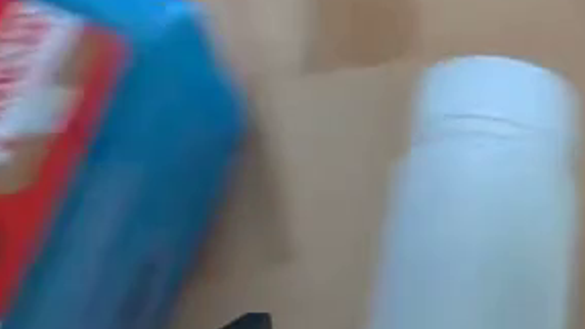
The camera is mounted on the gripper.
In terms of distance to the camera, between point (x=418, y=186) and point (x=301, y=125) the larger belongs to point (x=301, y=125).
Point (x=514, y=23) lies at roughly 17.7 centimeters from the camera.
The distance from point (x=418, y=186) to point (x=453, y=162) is 0.8 centimeters.
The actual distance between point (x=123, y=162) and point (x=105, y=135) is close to 0.6 centimeters.
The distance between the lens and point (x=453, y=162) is 12.8 centimeters.
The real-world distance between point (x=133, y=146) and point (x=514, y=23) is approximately 10.5 centimeters.
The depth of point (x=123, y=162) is 13.4 centimeters.
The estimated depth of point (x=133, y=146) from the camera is 13.6 centimeters.
